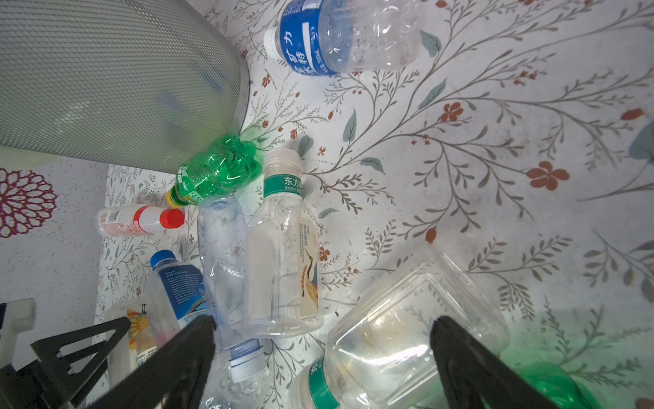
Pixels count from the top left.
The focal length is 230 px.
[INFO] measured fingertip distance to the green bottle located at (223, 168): 22.7 centimetres.
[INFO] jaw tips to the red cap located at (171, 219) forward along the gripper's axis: 25.5 centimetres.
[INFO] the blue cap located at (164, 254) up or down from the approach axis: Down.
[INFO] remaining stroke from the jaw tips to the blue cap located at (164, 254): 20.0 centimetres.
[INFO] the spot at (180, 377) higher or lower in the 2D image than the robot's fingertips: Lower.
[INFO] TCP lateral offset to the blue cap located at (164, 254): Left by 23.4 centimetres.
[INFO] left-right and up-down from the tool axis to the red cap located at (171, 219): Left by 25.2 centimetres, down by 10.3 centimetres.
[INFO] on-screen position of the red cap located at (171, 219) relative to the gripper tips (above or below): Above.
